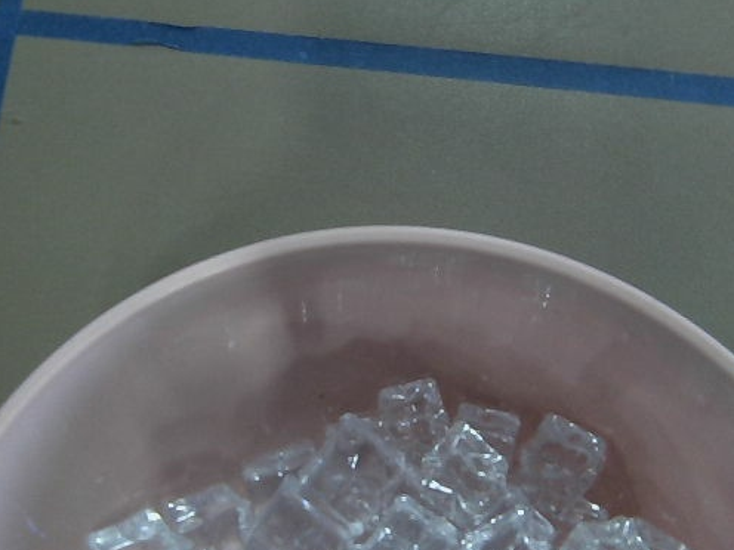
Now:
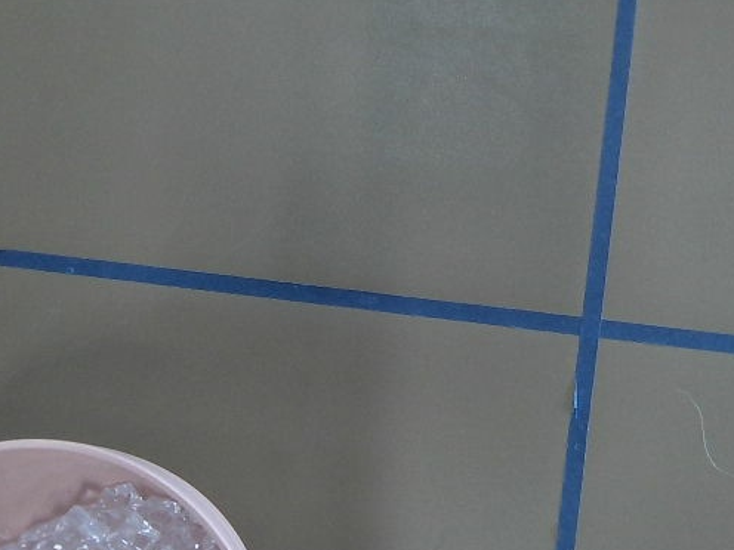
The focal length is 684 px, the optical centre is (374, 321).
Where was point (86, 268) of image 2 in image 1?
[326, 53]
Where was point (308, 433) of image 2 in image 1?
[703, 315]
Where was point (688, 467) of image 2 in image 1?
out of view
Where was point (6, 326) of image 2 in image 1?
[197, 144]
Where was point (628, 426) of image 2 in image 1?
out of view
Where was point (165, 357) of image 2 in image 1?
[457, 191]
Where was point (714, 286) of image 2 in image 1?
out of view
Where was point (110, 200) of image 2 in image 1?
out of view
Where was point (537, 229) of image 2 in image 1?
out of view
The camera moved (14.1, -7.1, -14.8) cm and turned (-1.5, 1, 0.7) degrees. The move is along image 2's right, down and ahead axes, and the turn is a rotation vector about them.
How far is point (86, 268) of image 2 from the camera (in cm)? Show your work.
Same point in image 1: (326, 53)
Lens distortion: small
Corrected for the turn = (326, 53) rotated by (1.5, -1, -0.7) degrees = (310, 32)
Parallax in y = 32 − 268 = -236 px
Pixels from centre = 32 − 321 = -289 px
Depth = (focal length × move down − pixels from centre × move ahead) ÷ parallax = (684 × (-7.1) − (-289) × (-14.8)) ÷ (-236) = (-4856.4 − 4277.2) ÷ (-236) = -9133.6 ÷ (-236) = 38.7 cm
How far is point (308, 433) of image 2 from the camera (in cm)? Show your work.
Same point in image 1: (703, 315)
Lens distortion: small
Corrected for the turn = (703, 315) rotated by (1.5, -1, -0.7) degrees = (688, 293)
Parallax in x = 688 − 308 = 380 px
Pixels from centre = 688 − 374 = 314 px
Depth = (focal length × move right − pixels from centre × move ahead) ÷ parallax = (684 × 14.1 − 314 × (-14.8)) ÷ 380 = (9644.4 − (-4647.2)) ÷ 380 = 14291.6 ÷ 380 = 37.6 cm
